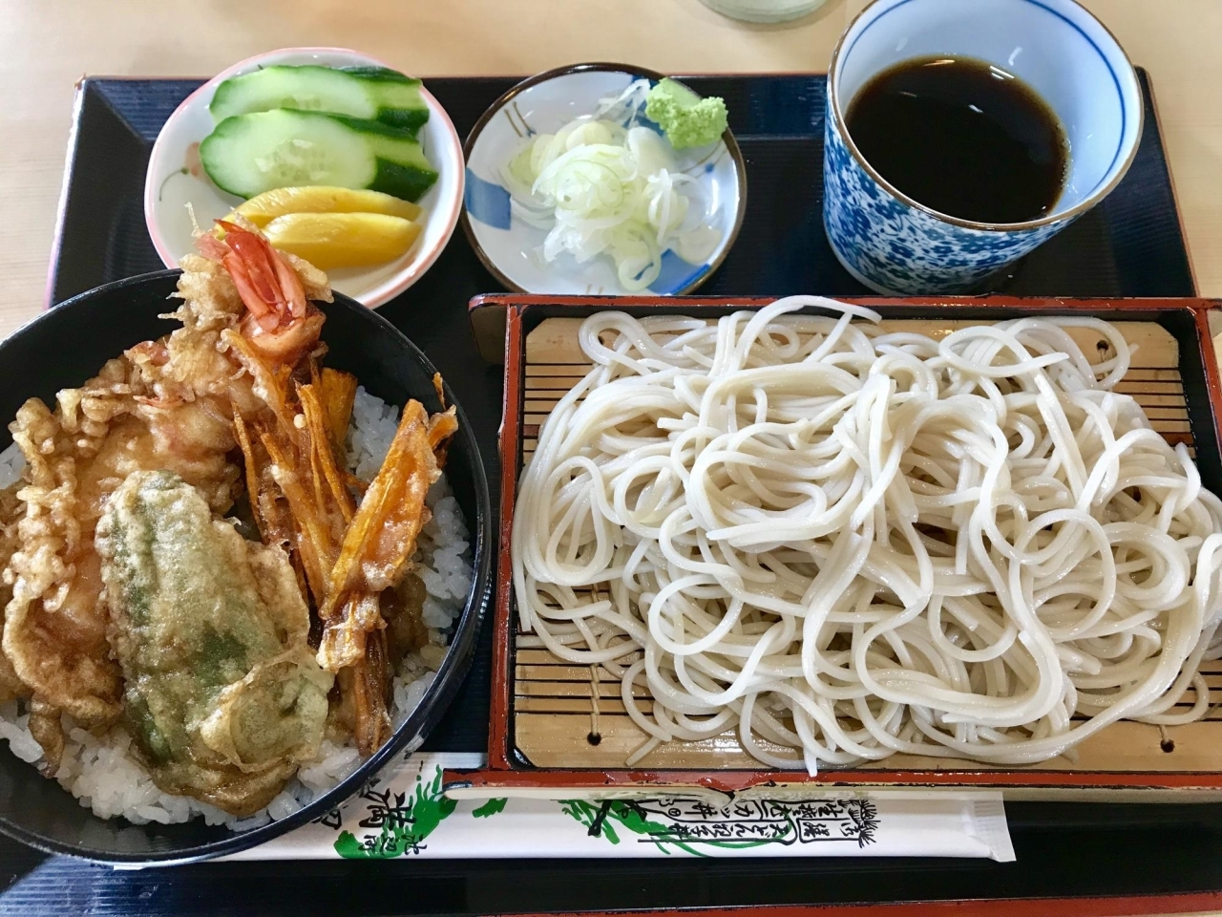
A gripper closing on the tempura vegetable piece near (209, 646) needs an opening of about five centimetres.
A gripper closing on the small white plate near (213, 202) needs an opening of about ten centimetres.
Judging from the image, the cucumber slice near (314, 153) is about seven centimetres long.
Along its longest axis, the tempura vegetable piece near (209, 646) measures eight centimetres.
